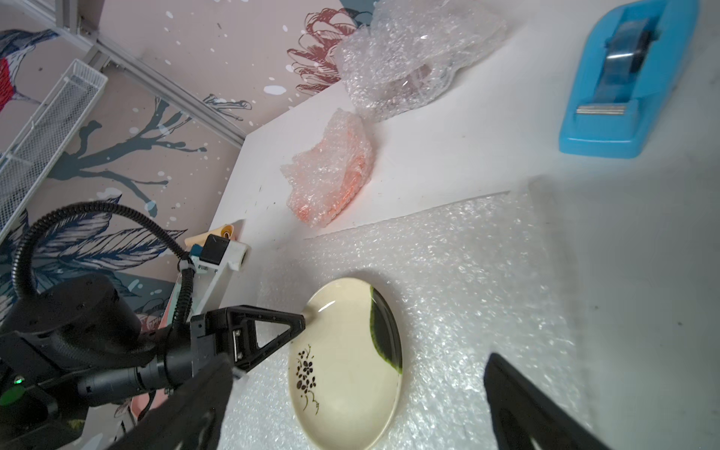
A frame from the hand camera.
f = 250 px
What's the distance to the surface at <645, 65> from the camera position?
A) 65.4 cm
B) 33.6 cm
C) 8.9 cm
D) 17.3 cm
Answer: D
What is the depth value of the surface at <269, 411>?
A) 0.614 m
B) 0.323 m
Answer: B
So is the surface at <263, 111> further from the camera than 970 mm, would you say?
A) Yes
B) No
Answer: B
